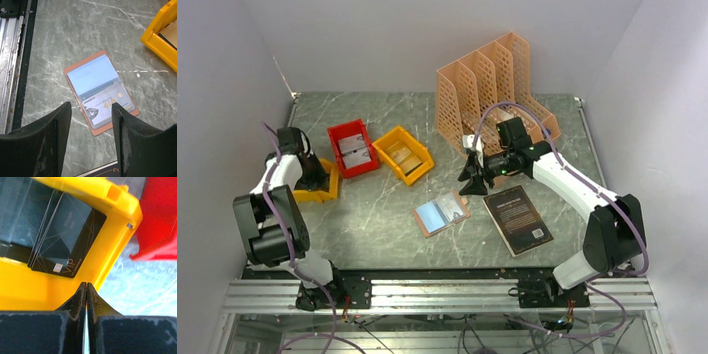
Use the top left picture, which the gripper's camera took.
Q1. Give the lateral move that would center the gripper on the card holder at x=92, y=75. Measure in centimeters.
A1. 0.7 cm left

